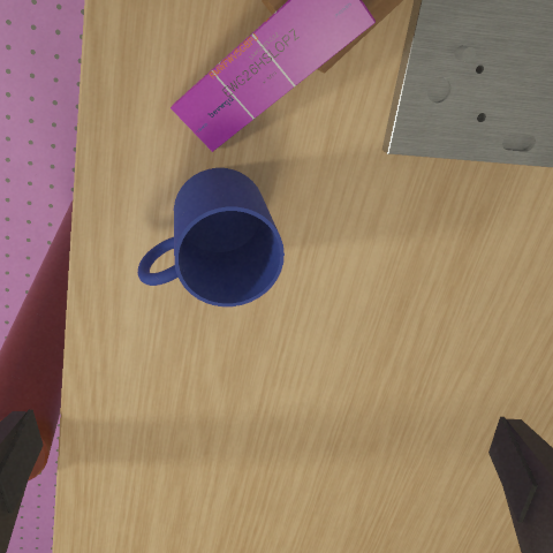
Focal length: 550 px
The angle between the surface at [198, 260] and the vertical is 0°.
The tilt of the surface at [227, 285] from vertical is 0°.
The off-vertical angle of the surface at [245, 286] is 0°.
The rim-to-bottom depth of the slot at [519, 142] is 0.3 inches.
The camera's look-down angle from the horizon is 61°.
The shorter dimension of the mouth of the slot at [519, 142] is 0.6 inches.
